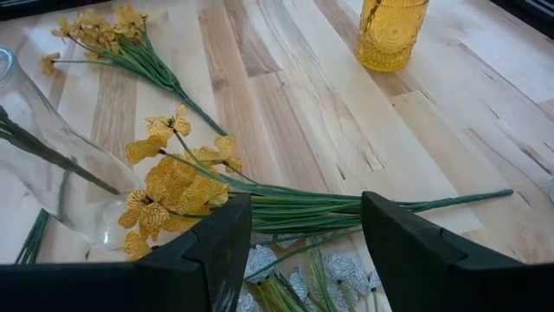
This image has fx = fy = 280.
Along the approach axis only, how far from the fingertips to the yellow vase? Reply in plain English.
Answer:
The yellow vase: 22.2 centimeters.
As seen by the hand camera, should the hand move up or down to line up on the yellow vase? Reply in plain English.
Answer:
I'd say up.
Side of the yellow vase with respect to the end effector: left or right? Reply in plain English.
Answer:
The yellow vase? right.
